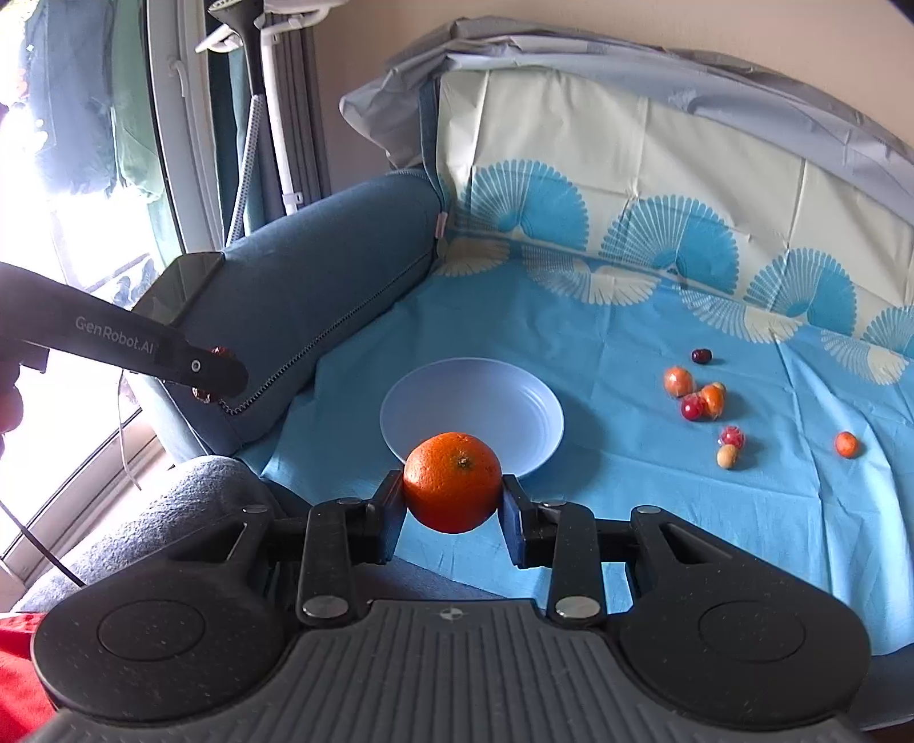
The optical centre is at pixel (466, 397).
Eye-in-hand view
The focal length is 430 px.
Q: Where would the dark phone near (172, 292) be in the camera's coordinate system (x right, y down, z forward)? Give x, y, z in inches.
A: (-12.6, -4.0, 15.8)
